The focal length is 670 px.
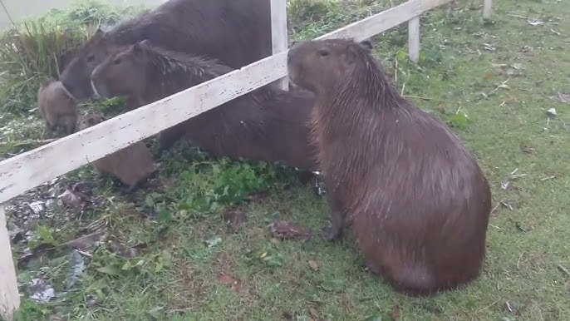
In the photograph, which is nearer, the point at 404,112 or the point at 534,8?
the point at 404,112

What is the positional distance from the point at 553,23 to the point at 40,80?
4929mm

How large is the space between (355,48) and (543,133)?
1.92m

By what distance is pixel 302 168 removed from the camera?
383 cm

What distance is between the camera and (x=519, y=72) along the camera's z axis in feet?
18.1

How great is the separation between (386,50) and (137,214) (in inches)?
124

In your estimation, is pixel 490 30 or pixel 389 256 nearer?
pixel 389 256

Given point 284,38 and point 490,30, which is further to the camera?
point 490,30

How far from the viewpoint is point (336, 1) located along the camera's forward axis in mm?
7379

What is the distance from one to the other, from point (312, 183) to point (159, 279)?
1185mm

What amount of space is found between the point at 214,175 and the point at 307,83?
850 millimetres

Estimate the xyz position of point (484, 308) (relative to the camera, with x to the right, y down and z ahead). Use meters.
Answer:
(0.87, 0.65, 2.90)

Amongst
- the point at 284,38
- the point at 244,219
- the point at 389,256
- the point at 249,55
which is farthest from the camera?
the point at 249,55

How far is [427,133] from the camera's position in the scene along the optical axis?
9.61ft

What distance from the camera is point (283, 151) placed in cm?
388

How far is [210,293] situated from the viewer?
2.96m

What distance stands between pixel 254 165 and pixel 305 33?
2.63 metres

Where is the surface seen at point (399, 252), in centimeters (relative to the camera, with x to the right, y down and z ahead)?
(49, 39, 286)

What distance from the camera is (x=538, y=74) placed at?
17.9 feet

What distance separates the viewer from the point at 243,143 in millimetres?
3996

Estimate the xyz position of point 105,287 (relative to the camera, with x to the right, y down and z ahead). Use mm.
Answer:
(-794, 559, 2936)

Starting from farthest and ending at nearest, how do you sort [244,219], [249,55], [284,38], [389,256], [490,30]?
1. [490,30]
2. [249,55]
3. [284,38]
4. [244,219]
5. [389,256]

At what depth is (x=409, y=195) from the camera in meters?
2.82
